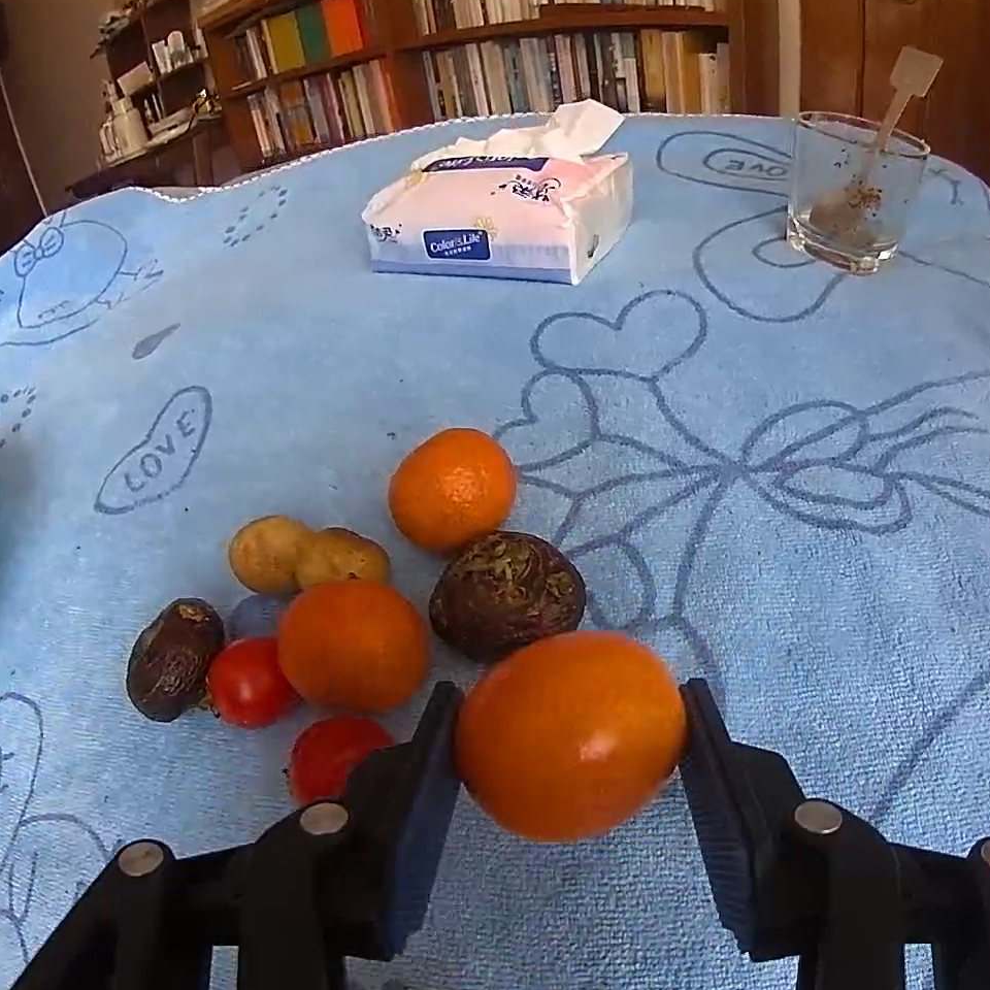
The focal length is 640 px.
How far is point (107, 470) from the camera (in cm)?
24.9
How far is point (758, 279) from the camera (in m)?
0.284
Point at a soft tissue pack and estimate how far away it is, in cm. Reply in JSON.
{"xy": [538, 205], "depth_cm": 27.1}
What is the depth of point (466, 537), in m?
0.183
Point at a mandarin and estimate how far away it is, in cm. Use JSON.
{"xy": [573, 731], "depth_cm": 9.7}
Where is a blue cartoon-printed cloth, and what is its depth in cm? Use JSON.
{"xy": [963, 550], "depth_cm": 17.8}
